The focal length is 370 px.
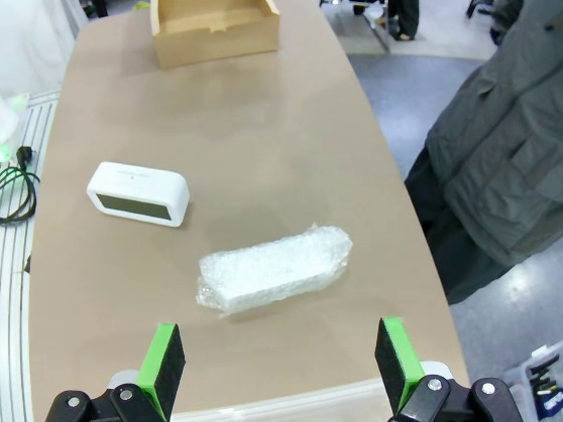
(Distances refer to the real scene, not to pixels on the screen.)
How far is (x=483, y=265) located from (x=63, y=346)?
2.427 ft

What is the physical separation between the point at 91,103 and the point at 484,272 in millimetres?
850

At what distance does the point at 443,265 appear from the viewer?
72.7cm

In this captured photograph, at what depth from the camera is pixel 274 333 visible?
445mm

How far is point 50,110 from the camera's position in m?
0.787

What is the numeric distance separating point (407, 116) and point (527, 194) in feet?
4.949

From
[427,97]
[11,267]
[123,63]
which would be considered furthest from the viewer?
[427,97]

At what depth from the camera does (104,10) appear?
1.850 m

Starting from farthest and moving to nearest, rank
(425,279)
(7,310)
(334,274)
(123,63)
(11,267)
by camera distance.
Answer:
(123,63), (11,267), (7,310), (425,279), (334,274)

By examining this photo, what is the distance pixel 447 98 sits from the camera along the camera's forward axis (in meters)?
1.984

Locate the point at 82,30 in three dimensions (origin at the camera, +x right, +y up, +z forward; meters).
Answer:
(-0.494, 0.458, 0.750)

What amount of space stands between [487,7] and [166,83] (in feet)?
11.012

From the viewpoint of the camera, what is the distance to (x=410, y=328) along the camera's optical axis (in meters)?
0.455

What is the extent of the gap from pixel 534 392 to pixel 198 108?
165.2 centimetres

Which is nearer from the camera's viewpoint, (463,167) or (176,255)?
(176,255)

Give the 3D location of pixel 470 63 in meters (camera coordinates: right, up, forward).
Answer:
(1.327, 1.043, 2.211)

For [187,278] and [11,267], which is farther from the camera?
[11,267]

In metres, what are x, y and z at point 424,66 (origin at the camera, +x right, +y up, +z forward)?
(0.909, 0.923, 2.108)

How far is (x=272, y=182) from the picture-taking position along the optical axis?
21.76 inches

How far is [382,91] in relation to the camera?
1.953 meters

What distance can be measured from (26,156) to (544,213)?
3.378ft

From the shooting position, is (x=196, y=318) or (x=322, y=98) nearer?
(x=196, y=318)

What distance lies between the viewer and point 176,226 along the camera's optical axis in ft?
1.657
